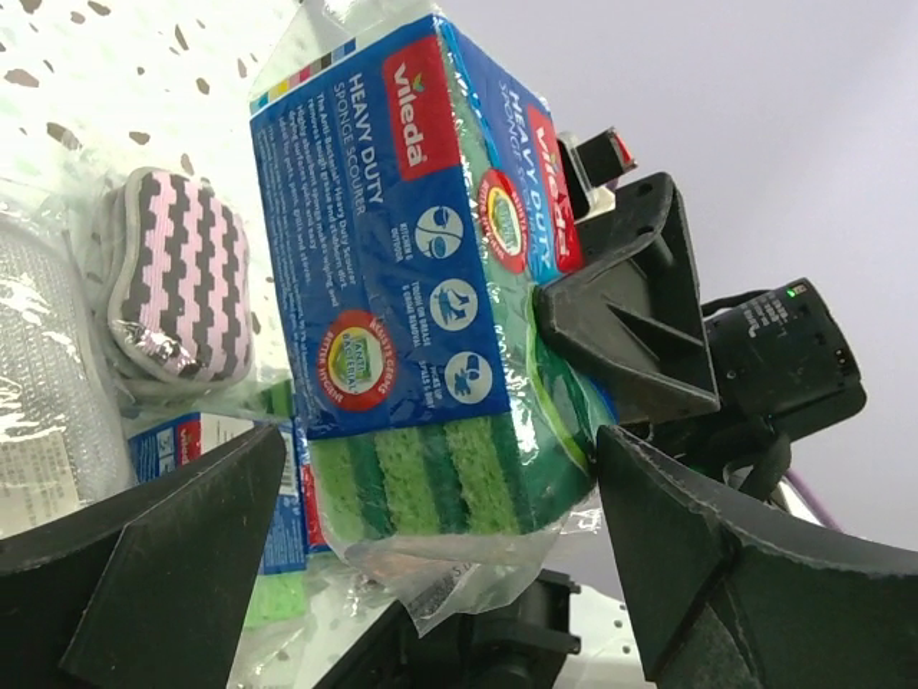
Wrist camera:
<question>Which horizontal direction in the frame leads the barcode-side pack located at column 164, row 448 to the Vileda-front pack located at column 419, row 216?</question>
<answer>right</answer>
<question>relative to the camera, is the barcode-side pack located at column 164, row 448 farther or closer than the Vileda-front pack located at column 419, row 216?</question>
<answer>farther</answer>
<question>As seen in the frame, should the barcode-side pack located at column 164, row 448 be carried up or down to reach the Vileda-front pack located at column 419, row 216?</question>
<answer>up</answer>
